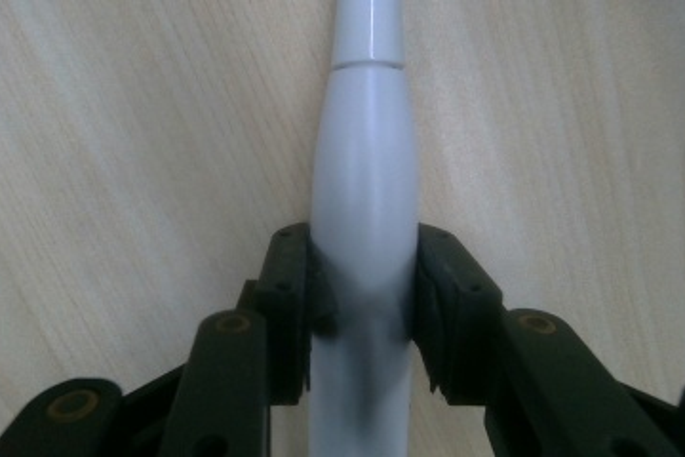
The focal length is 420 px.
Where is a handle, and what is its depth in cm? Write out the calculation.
Pixel: (366, 179)
Opposite edges: (310, 228), (417, 229)
Size in the image = sqrt((417 - 310)^2 + (229 - 228)^2) = 107 px
Physical size: about 2.2 cm
Distance from the camera = focal length * physical size / size in the image = 420 * 2.2 / 107 = 8.6 cm
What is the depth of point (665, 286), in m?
0.12
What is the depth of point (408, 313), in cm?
8.7
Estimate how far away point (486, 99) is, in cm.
10.6
